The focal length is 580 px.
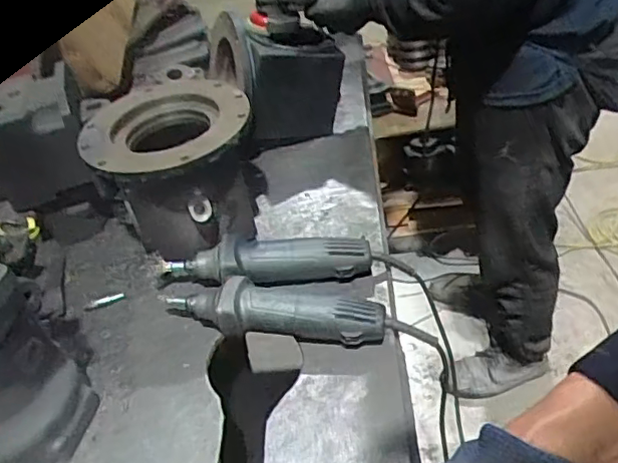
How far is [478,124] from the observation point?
0.884 metres

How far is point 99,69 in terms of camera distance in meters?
1.189

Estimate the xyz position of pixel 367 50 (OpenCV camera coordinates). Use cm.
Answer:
(20.8, -64.1, 206.5)

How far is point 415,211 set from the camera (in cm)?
169.2

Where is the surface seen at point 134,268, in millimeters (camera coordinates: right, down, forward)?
(-256, 54, 859)

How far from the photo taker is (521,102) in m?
0.850

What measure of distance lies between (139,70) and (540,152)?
868 mm

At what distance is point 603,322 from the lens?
4.643 feet

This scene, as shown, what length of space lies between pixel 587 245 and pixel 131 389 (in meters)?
1.309

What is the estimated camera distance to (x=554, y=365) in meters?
1.385

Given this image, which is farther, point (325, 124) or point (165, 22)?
point (165, 22)

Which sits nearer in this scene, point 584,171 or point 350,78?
point 350,78

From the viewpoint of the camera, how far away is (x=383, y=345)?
68.5cm

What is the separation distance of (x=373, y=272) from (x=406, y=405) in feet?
0.701

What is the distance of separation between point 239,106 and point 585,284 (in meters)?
1.108

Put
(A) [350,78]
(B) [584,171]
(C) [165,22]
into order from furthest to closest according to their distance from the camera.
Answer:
(B) [584,171]
(C) [165,22]
(A) [350,78]

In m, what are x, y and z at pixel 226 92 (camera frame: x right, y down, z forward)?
(-0.118, -0.198, 0.830)

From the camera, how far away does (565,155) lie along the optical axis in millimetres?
922

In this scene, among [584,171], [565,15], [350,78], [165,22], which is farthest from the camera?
[584,171]

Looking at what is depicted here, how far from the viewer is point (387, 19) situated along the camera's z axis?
2.999 ft

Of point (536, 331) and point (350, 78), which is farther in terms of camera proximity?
point (536, 331)

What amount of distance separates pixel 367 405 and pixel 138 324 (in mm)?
324

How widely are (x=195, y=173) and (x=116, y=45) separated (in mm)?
661
